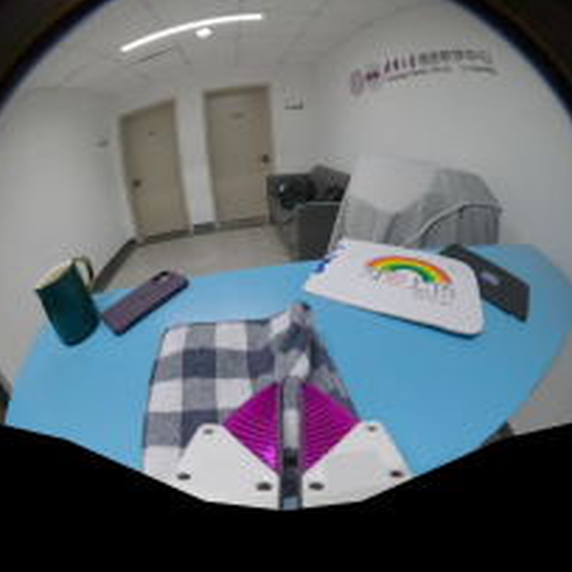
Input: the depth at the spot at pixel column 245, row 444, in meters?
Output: roughly 0.085 m
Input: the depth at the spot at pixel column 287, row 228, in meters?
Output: roughly 2.113 m
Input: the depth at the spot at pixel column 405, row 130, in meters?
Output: roughly 1.333 m
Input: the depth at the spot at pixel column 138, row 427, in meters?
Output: roughly 0.184 m
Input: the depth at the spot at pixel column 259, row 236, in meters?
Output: roughly 3.124 m
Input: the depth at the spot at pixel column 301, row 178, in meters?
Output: roughly 3.224 m
